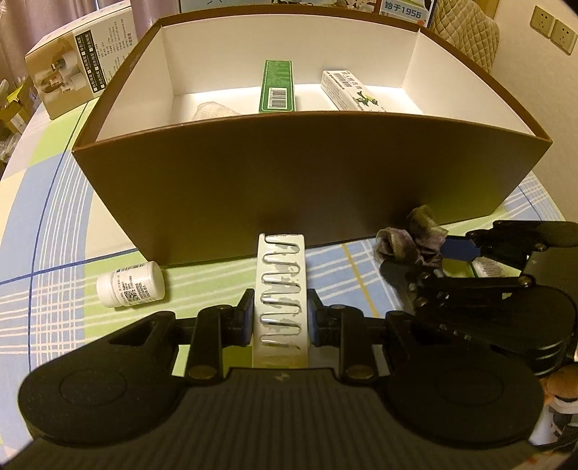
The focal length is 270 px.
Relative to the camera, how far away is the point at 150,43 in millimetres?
191

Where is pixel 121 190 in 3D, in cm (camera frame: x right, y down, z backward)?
(-7.8, -1.9, -11.4)

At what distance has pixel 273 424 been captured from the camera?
0.04 metres

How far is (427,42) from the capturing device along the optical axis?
258 mm

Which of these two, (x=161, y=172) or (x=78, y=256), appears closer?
(x=161, y=172)

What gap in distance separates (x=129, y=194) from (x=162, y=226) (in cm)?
3.2

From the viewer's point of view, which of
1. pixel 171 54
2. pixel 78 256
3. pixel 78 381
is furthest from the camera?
pixel 171 54

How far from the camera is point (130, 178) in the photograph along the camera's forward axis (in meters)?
0.11

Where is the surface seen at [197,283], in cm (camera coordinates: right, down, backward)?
(-6.2, 3.8, -18.7)

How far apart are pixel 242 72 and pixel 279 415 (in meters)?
0.35

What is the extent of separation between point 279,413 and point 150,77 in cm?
26.3

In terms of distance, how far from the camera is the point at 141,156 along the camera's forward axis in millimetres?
101

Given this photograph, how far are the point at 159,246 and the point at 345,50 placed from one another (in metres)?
0.32

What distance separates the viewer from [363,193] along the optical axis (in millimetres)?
156

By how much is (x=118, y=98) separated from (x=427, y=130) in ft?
0.60

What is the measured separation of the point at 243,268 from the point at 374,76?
1.084 feet

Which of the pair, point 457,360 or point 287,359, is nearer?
point 457,360

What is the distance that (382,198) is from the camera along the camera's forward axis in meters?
0.17

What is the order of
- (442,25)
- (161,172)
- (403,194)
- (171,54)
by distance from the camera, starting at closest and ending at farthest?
(161,172), (403,194), (171,54), (442,25)

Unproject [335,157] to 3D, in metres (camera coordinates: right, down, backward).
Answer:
(0.025, -0.035, -0.125)

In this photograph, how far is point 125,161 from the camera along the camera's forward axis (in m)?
0.10

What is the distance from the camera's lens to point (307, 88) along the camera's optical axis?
0.33m

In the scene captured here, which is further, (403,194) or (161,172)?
(403,194)
